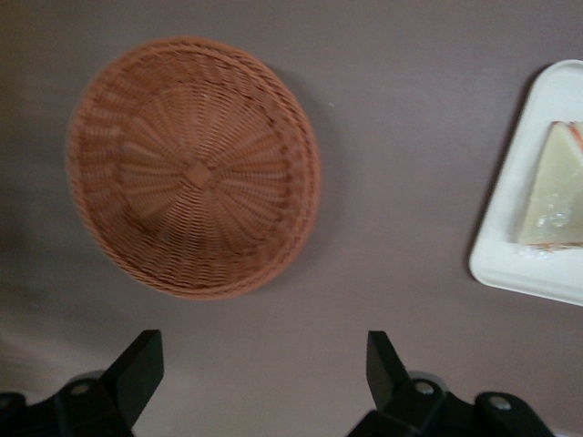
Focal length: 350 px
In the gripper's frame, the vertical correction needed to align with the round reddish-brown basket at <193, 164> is 7.8 centimeters up.
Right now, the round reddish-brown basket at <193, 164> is 31.5 centimeters from the gripper tips.
